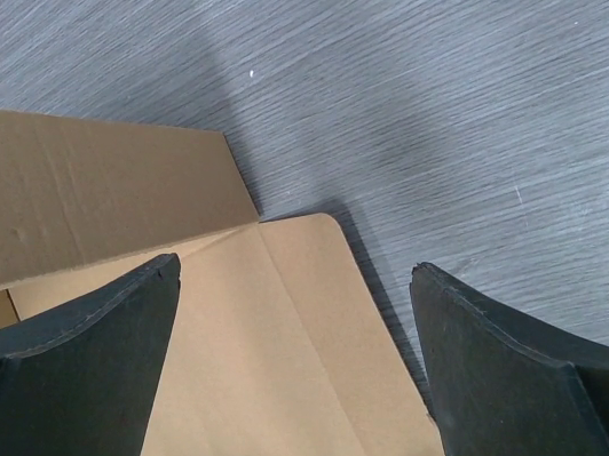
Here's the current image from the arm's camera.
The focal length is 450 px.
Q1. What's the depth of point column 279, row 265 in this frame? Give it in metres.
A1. roughly 0.279 metres

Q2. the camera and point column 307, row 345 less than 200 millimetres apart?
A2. nope

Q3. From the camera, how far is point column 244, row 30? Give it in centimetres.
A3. roughly 25.5 centimetres

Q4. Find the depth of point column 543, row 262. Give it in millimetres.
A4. roughly 224 millimetres

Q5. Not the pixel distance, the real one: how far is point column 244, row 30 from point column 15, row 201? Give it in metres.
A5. roughly 0.167 metres

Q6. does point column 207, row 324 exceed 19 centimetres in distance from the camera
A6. yep

